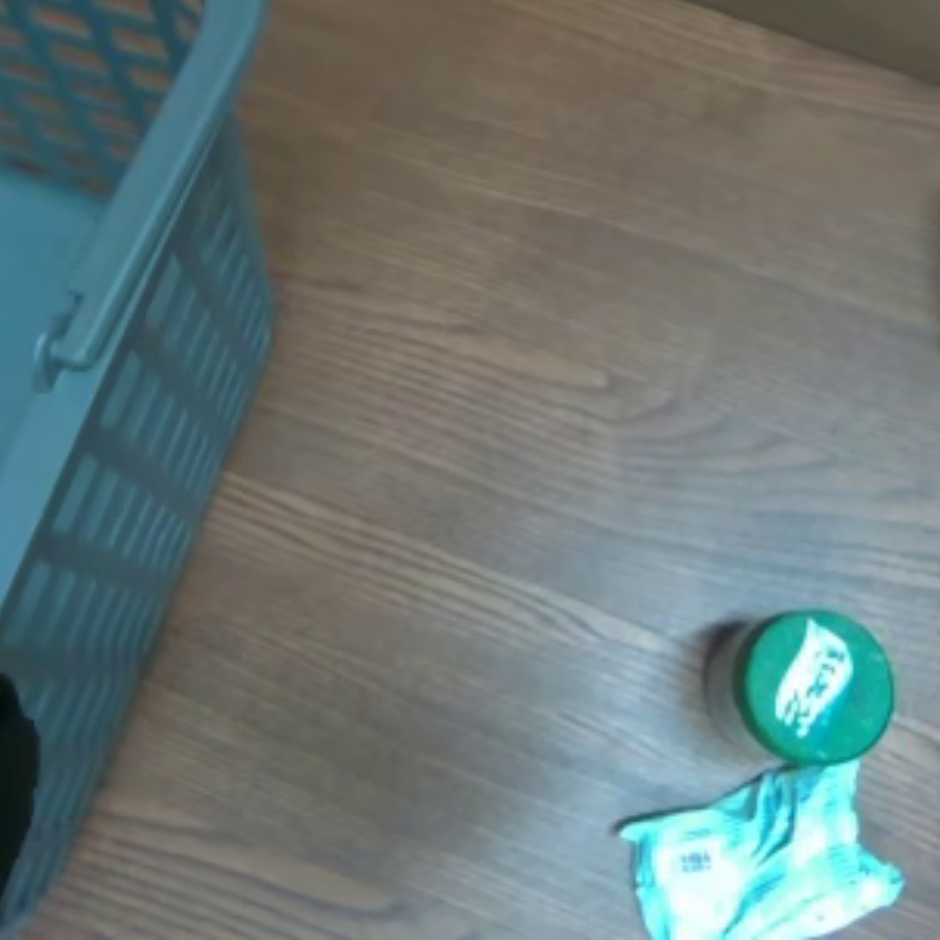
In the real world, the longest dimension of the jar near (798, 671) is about 90 mm.
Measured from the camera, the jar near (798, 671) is 434 mm away.
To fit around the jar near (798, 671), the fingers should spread 63 mm.
